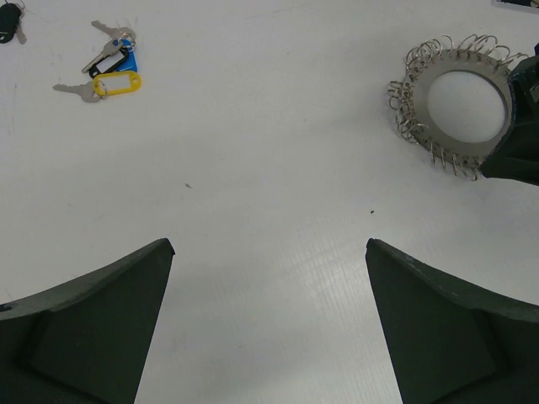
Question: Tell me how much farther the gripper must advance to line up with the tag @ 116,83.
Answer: around 233 millimeters

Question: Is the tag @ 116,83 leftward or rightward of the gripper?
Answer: left

